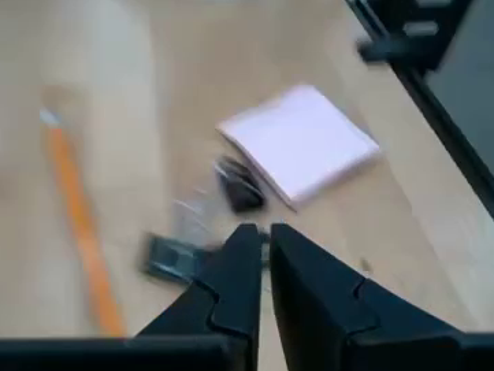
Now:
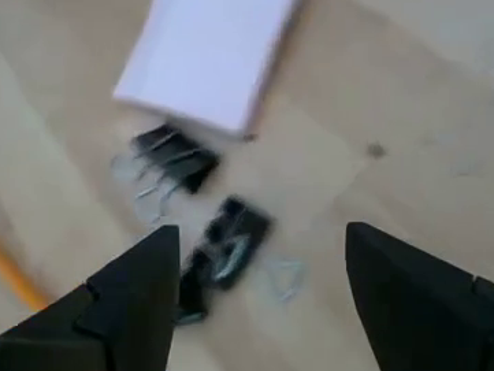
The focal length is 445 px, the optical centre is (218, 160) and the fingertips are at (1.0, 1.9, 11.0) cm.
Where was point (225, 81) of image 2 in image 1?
[298, 169]
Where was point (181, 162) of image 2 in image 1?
[240, 189]
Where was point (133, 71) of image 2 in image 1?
[244, 123]
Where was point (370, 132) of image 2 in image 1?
[368, 251]
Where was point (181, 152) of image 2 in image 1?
[245, 183]
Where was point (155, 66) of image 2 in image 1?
[260, 130]
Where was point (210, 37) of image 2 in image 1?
[303, 141]
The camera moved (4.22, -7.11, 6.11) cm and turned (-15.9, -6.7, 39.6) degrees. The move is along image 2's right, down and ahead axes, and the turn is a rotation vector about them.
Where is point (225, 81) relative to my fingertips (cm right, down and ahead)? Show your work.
In image 1: (298, 169)
Lens distortion: small
Corrected for the turn = (298, 169) rotated by (15.9, 6.7, -39.6) degrees = (298, -25)
Disparity in y = -25 - 81 = -106 px
Pixels from centre = -25 - 160 = -185 px
Depth = (focal length * move down - pixels from centre * move ahead) / disparity = (445 * (-7.11) - (-185) * 6.11) / (-106) = (-3163.95 - (-1130.35)) / (-106) = -2033.6 / (-106) = 19.2 cm
Right of the camera = (x - centre x) * depth / focal length = (225 - 218) * 19.2 / 445 = 0.3 cm
Down from the camera = (y - centre y) * depth / focal length = (81 - 160) * 19.2 / 445 = -3.4 cm
Offset = (right, down, depth) - fingertips = (0.3, -3.4, 19.2) - (1.0, 1.9, 11.0) = (-0.7, -5.3, 8.2) cm
Is that point where the fingertips would close? no
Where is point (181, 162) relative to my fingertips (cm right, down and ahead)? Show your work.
In image 1: (240, 189)
Lens distortion: small
Corrected for the turn = (240, 189) rotated by (15.9, 6.7, -39.6) degrees = (262, 34)
Disparity in y = 34 - 162 = -128 px
Pixels from centre = 34 - 160 = -126 px
Depth = (focal length * move down - pixels from centre * move ahead) / disparity = (445 * (-7.11) - (-126) * 6.11) / (-128) = (-3163.95 - (-769.86)) / (-128) = -2394.09 / (-128) = 18.7 cm
Right of the camera = (x - centre x) * depth / focal length = (181 - 218) * 18.7 / 445 = -1.6 cm
Down from the camera = (y - centre y) * depth / focal length = (162 - 160) * 18.7 / 445 = 0.1 cm
Offset = (right, down, depth) - fingertips = (-1.6, 0.1, 18.7) - (1.0, 1.9, 11.0) = (-2.6, -1.8, 7.7) cm
Is that point where the fingertips would close? no
